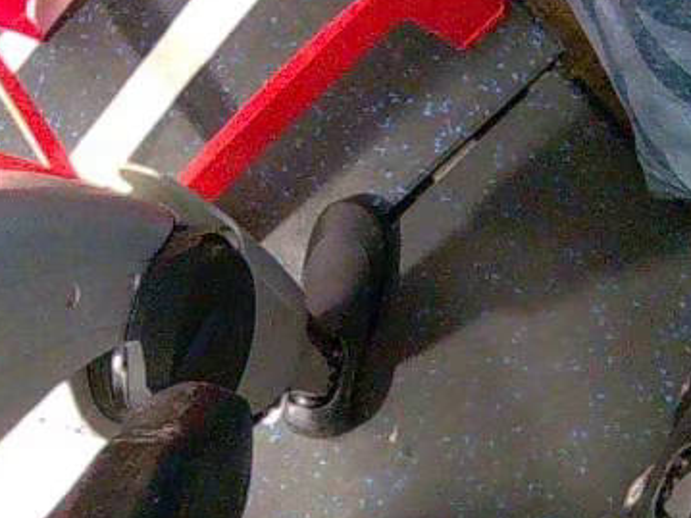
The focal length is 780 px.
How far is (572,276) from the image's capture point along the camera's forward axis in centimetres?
59.2

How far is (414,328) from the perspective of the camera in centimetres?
64.3

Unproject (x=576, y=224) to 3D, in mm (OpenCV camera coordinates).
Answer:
(176, -26, 591)

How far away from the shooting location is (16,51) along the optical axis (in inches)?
31.77

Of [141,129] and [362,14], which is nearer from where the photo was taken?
[362,14]

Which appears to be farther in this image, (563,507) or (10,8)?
(10,8)

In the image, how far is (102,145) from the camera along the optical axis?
2.497ft

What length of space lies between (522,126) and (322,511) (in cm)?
37.3

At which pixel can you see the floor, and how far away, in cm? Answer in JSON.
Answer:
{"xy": [530, 443], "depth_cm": 60.6}

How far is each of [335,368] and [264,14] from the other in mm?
306

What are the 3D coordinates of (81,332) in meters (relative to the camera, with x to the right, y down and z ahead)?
(-0.081, 0.023, 0.241)

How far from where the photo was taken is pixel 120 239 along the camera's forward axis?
260 millimetres

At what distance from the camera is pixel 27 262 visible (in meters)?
0.211

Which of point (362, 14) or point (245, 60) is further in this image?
point (245, 60)

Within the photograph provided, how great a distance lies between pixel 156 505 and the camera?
6.9 cm

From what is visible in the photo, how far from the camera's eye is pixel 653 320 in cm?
57.0

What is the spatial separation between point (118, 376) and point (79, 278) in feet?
0.172
